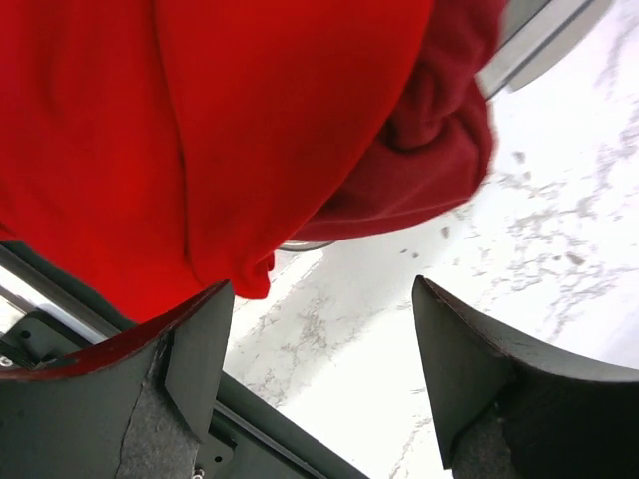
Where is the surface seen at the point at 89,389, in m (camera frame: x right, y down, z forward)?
(-0.037, 0.023, 0.060)

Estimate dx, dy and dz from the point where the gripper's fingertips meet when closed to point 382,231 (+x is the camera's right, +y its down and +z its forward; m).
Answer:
(0.031, -0.024, 0.047)

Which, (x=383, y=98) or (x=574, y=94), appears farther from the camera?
(x=574, y=94)

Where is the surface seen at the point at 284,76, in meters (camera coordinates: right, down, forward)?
(-0.013, -0.052, 0.122)

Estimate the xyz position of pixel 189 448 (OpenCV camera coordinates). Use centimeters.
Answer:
(-3.6, 5.5, 10.3)

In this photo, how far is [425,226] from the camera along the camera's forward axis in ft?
1.092

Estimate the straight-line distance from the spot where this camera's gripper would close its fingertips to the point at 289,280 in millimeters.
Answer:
170

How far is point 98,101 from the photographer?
0.417 ft

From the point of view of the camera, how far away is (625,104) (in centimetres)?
34.9

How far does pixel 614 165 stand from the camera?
1.190 feet

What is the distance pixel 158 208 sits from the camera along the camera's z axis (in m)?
0.146

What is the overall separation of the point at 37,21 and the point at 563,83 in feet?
1.198

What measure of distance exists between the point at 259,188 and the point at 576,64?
328mm

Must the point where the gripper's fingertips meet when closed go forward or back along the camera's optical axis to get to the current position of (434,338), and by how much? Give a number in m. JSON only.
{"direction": "back", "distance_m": 0.028}

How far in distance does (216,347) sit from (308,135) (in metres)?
0.077

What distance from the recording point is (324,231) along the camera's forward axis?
0.599 ft

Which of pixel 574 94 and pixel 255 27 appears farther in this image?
pixel 574 94

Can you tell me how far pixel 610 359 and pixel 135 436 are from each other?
50.6cm

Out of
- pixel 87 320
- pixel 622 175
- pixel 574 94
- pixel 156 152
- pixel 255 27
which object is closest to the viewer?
pixel 255 27

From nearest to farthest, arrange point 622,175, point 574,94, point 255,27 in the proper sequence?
point 255,27
point 574,94
point 622,175

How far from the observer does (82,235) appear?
16.0cm

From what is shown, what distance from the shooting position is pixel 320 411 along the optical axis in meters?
0.356

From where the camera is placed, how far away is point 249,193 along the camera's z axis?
14.3cm

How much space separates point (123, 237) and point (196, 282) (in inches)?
1.42

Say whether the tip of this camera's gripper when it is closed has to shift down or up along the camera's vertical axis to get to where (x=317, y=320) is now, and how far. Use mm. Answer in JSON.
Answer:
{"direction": "down", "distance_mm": 49}

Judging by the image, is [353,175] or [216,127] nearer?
[216,127]

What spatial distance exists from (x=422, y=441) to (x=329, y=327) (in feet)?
0.556
